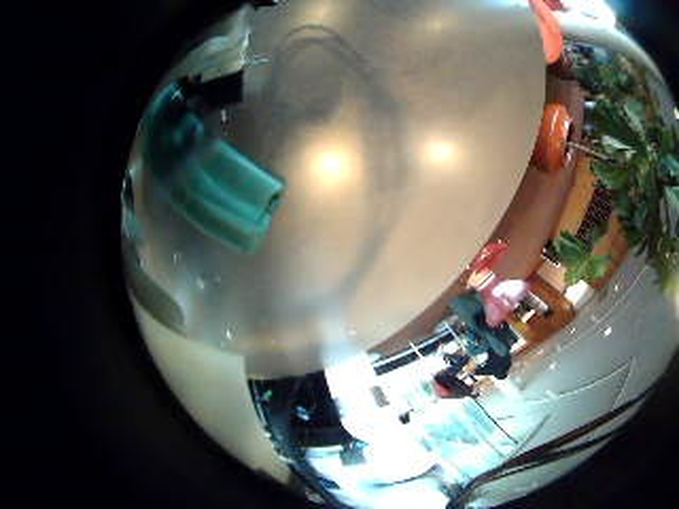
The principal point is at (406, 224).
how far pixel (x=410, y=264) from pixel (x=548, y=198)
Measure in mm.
3338 millimetres
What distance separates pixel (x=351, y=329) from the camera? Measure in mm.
145 millimetres
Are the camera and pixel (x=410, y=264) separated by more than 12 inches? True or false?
false
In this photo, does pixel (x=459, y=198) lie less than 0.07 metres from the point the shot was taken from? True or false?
false
